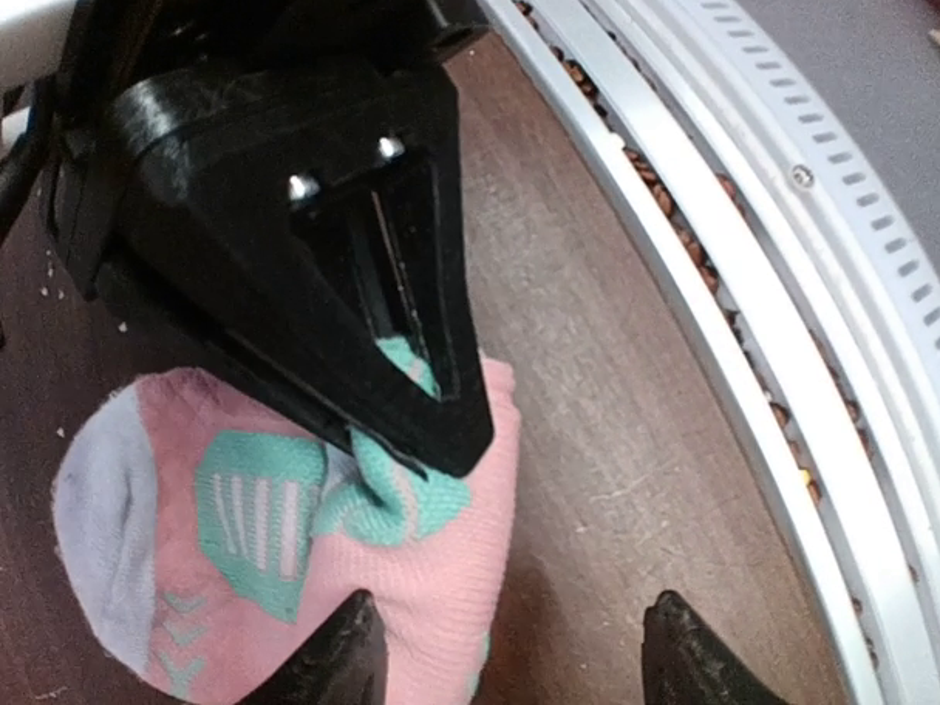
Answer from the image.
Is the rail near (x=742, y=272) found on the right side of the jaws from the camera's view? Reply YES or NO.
YES
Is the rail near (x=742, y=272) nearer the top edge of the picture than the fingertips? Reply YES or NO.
YES
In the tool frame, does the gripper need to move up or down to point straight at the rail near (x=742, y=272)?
up
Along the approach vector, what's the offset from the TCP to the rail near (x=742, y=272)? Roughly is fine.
10 centimeters
